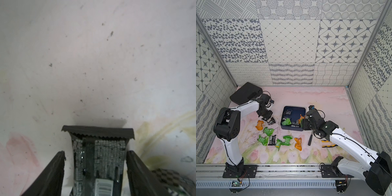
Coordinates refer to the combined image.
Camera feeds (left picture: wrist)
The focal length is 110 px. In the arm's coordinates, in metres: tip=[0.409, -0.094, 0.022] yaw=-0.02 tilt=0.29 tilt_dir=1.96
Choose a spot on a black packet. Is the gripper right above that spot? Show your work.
Black packet: pixel (99, 135)
Where the gripper would land: (95, 157)
Offset right in the image ≈ 0.003 m
Offset up in the image ≈ 0.025 m
Image right, in the arm's axes = (cos(yaw), sin(yaw)) = (cos(-0.02), sin(-0.02)) = (1.000, -0.020)
Image up, in the arm's axes = (-sin(yaw), cos(yaw)) = (0.020, 1.000)
Move = offset right × image right + offset up × image up = 0.003 × (1.000, -0.020) + 0.025 × (0.020, 1.000) = (0.004, 0.025) m
Target = tip + move = (0.409, -0.094) + (0.004, 0.025) = (0.413, -0.069) m
Distance to move = √(0.004² + 0.025²) = 0.025 m
Lined up (within 0.02 m)? 0.025 ≥ 0.02, so no
